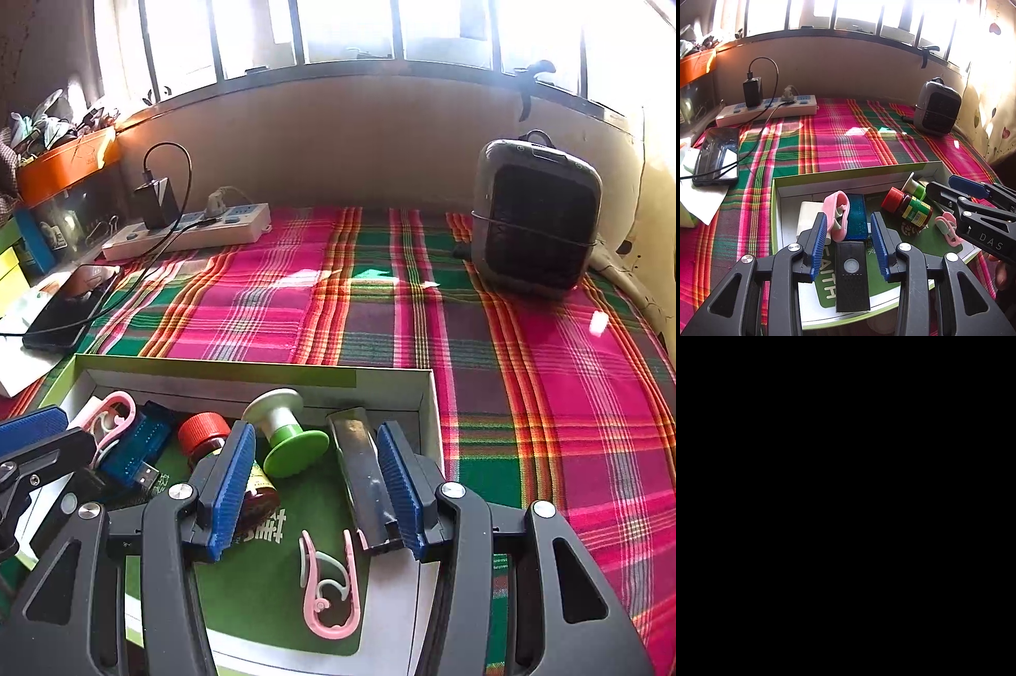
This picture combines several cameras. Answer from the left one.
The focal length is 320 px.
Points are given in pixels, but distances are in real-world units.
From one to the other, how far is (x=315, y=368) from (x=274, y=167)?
40.5cm

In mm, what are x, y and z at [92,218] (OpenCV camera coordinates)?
(-455, -232, 439)

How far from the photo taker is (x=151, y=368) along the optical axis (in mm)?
172

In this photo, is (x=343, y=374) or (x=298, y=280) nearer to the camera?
(x=343, y=374)

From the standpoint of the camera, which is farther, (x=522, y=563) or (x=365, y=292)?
(x=365, y=292)

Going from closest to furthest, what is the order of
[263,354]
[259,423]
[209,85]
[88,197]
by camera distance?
1. [259,423]
2. [263,354]
3. [209,85]
4. [88,197]

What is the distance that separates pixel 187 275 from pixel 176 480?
232 millimetres

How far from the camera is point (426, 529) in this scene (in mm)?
68

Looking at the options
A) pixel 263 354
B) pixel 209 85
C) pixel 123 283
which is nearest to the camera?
pixel 263 354

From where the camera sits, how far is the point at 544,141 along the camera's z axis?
214 mm

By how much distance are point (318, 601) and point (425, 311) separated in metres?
0.211

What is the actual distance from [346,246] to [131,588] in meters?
0.342

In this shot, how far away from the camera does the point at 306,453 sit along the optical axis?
5.54 inches

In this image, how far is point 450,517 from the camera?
71mm

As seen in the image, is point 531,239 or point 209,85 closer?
point 531,239

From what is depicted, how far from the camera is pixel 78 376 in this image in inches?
7.02

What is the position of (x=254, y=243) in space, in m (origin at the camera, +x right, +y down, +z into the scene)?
(-0.097, -0.112, 0.357)

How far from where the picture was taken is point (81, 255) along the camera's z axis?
427 mm

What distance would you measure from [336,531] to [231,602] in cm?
6.2

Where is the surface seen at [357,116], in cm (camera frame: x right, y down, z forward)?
(3.3, -31.0, 36.9)

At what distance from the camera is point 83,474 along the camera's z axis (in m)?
0.121

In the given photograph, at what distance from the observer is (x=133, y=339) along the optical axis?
0.778 ft

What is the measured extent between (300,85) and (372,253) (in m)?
0.290
